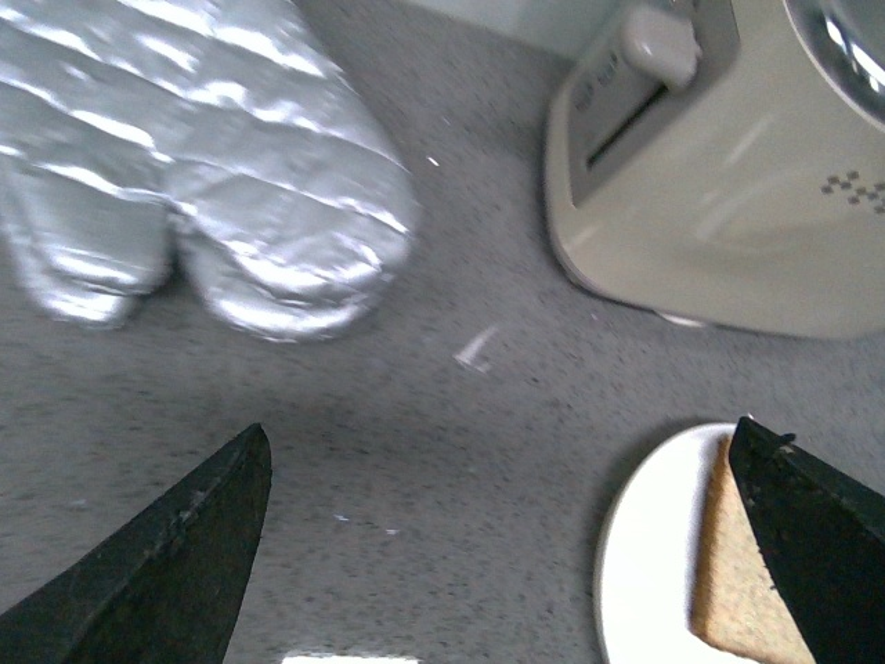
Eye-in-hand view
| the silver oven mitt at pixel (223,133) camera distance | 25.4 cm |
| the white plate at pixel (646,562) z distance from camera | 28.3 cm |
